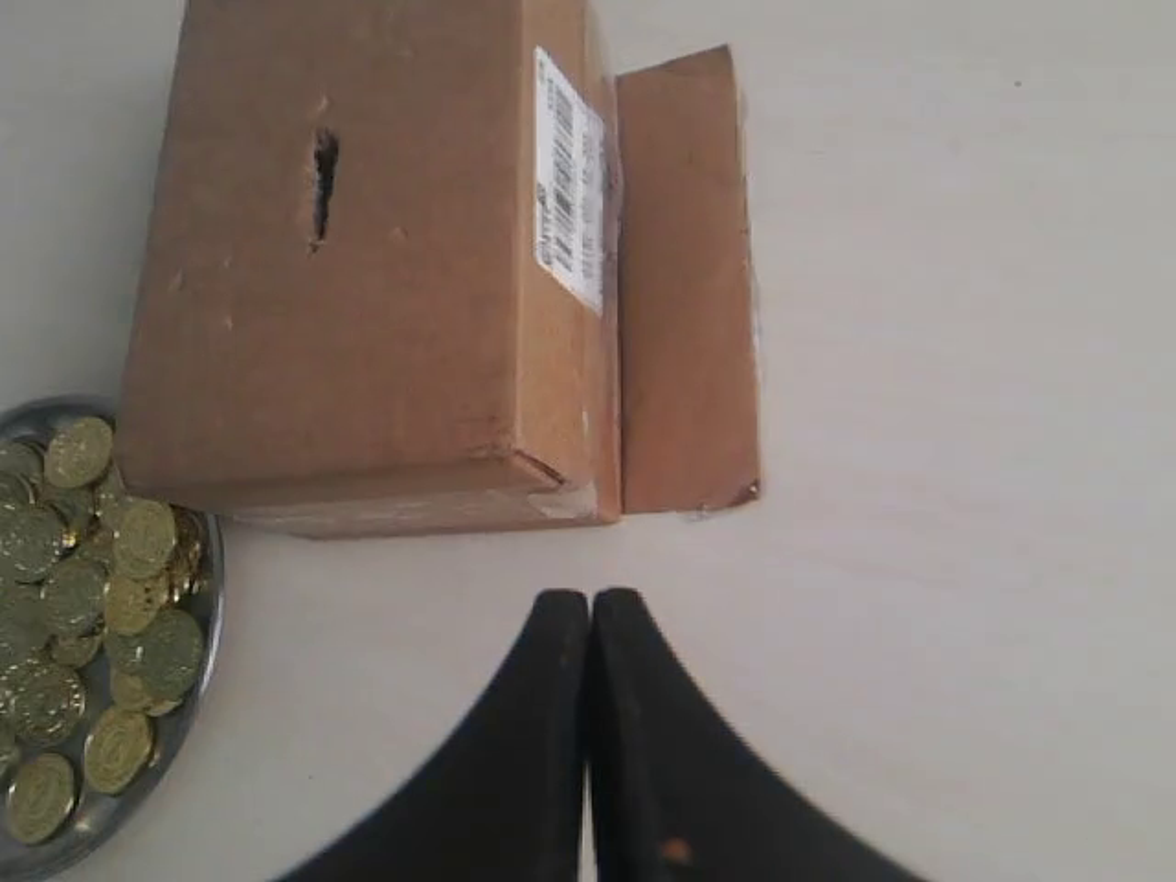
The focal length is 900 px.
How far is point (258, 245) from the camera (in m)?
0.284
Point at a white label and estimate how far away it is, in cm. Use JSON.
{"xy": [570, 129], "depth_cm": 29.8}
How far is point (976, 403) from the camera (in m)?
0.306
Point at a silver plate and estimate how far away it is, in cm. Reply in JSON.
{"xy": [100, 816], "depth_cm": 35.5}
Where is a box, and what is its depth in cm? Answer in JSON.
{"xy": [377, 339], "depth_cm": 25.9}
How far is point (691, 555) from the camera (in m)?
0.318
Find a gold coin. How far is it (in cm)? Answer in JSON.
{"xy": [120, 743], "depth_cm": 35.9}
